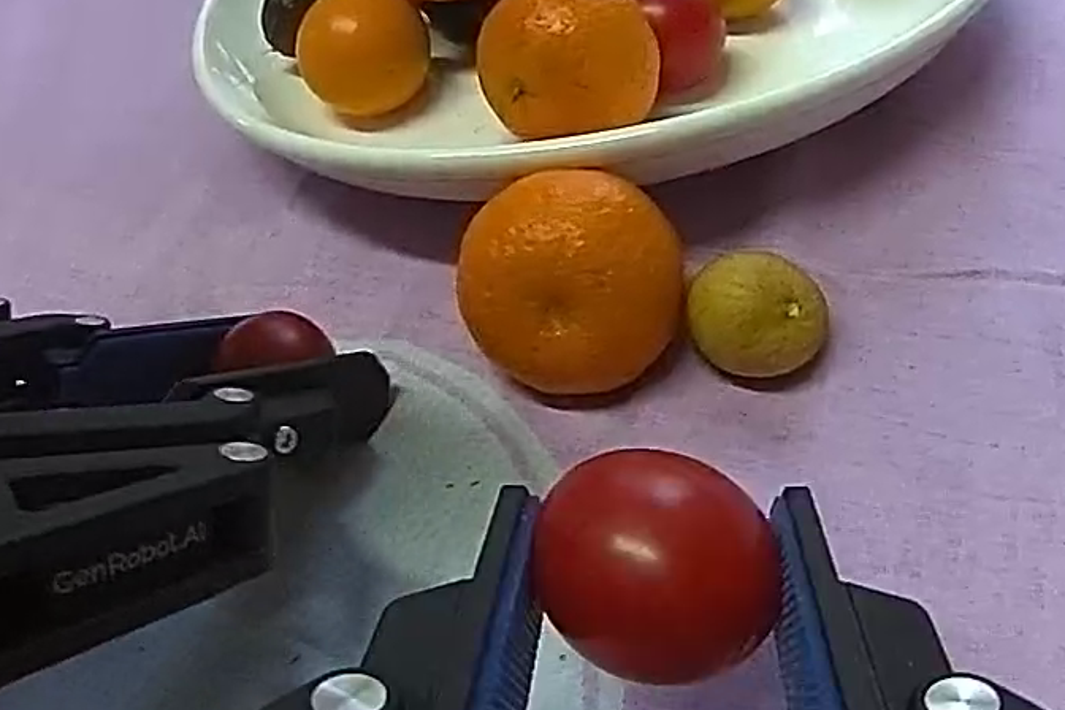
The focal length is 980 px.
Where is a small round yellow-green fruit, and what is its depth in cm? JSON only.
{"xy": [751, 301], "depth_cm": 18.5}
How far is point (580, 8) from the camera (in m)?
0.214
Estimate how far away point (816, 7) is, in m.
0.279
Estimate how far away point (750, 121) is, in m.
0.197
